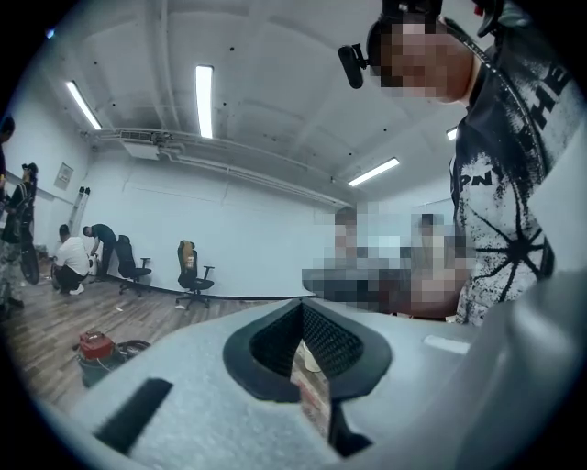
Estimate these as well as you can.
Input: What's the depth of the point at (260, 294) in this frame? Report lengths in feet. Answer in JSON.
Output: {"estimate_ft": 10.2}
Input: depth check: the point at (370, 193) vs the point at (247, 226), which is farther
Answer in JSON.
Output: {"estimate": "point at (370, 193)"}
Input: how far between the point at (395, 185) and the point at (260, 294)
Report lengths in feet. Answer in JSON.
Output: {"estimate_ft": 15.3}
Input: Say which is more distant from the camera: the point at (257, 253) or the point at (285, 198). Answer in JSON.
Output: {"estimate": "point at (285, 198)"}
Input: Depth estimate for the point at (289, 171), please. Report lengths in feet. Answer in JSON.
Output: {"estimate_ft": 12.2}
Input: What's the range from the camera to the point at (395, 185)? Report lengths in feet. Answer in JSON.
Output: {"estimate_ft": 11.0}
